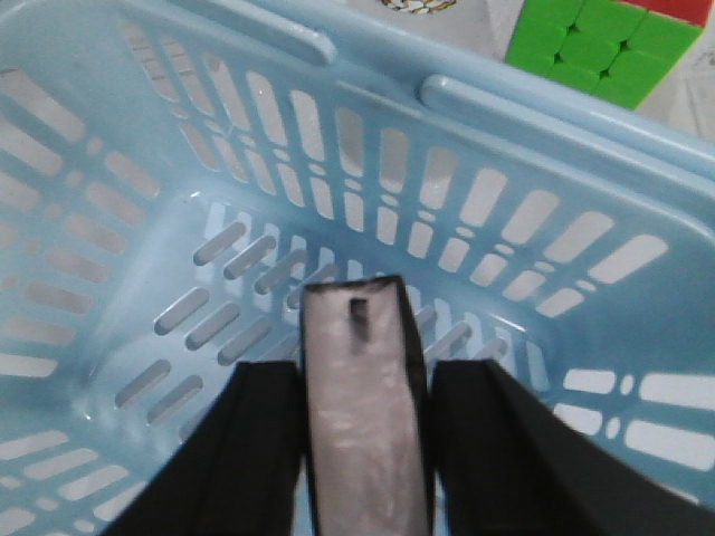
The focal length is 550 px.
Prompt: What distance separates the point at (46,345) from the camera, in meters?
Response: 0.294 meters

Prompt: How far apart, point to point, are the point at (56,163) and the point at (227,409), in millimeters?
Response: 206 millimeters

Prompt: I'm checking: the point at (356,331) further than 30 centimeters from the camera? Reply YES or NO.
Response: NO

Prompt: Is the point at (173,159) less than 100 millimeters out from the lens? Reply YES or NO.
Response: NO

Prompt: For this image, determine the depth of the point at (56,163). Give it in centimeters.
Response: 25.2 centimeters

